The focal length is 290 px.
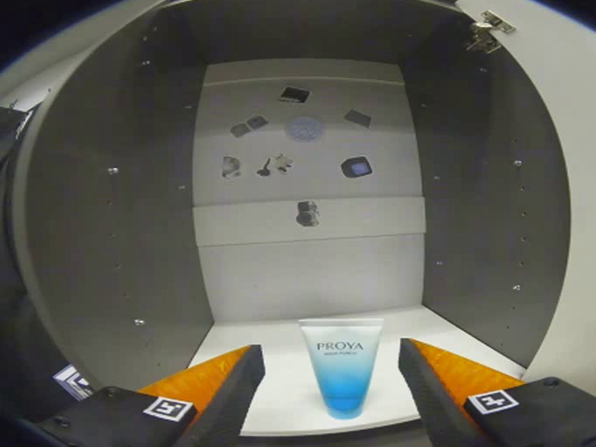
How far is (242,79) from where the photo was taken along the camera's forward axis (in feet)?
1.522

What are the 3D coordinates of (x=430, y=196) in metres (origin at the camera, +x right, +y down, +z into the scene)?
(0.220, -0.057, 0.445)

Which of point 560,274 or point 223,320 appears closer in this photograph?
point 560,274

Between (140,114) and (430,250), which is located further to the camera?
(430,250)

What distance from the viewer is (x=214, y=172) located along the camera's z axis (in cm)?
46.0

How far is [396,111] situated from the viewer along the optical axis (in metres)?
0.478

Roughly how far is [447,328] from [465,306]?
0.176ft

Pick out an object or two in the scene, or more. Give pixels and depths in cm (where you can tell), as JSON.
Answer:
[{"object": "blue-and-white tube", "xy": [341, 366], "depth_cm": 17.2}, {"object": "hinge", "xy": [484, 34]}, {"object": "open cabinet", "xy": [112, 214]}]

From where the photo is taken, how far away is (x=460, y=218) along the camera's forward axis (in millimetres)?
355

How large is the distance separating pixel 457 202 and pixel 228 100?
425 millimetres

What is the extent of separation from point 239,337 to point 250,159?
12.84 inches

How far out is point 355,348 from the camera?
16.9 cm

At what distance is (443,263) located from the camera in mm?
409

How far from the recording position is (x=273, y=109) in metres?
0.468

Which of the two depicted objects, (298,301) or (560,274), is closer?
(560,274)

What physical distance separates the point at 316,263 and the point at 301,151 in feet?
0.719

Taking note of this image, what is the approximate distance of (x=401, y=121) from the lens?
478 mm

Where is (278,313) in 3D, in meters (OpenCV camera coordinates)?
(-0.036, 0.176, 0.470)
